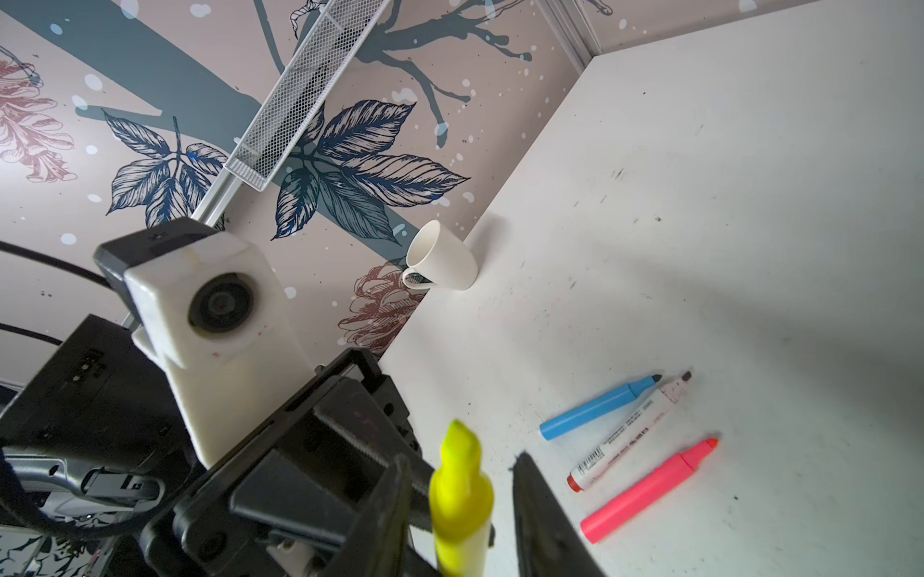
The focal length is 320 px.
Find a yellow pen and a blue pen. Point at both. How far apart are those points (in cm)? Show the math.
Yellow pen: at (460, 485), depth ≈ 6.9 cm
Blue pen: at (614, 399), depth ≈ 28.4 cm
Offset in the image plane ≈ 14.6 cm
Depth offset = 28.4 − 6.9 = 21.5 cm
Total distance = √(offset in the image plane² + depth offset²) = √(14.6² + 21.5²) = 26.0 cm
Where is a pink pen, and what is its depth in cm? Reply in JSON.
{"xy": [678, 467], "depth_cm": 23.2}
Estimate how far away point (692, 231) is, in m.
0.316
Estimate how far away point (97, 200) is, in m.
0.467
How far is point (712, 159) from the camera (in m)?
0.335
